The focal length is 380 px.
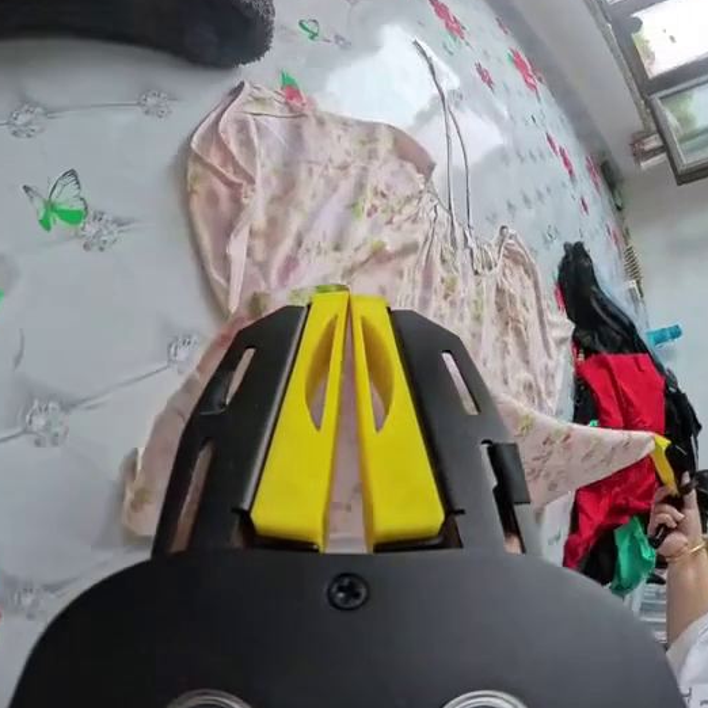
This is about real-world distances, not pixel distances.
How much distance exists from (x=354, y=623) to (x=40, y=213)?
0.947 ft

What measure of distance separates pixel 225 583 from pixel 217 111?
36.0 centimetres

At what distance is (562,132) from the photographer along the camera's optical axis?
1.152 meters

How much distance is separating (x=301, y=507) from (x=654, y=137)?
2299mm

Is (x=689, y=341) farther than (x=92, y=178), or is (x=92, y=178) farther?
(x=689, y=341)

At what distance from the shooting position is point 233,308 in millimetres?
292

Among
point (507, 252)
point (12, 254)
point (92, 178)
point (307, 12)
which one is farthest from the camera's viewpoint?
point (507, 252)

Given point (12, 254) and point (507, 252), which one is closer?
point (12, 254)

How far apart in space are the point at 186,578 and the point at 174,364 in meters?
0.233

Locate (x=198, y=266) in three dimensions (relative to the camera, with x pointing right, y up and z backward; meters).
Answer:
(-0.121, 0.065, -0.276)

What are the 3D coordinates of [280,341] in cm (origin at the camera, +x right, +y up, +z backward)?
(-1.9, 0.3, -9.9)

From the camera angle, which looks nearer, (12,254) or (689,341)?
(12,254)

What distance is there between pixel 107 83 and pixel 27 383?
24.0 centimetres

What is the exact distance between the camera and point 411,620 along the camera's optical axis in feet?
0.159

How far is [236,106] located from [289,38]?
0.158m

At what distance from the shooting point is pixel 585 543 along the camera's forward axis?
2.323 ft

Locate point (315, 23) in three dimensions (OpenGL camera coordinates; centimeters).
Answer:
(-5.3, 43.2, -38.1)

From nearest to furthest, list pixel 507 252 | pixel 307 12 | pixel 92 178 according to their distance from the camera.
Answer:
pixel 92 178 → pixel 307 12 → pixel 507 252

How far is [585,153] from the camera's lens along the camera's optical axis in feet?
4.607

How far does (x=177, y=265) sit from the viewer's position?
264 millimetres

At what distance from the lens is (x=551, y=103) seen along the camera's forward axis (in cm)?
113.5

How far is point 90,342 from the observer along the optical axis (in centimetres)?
21.9

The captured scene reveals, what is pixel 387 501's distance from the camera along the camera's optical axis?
0.069 meters
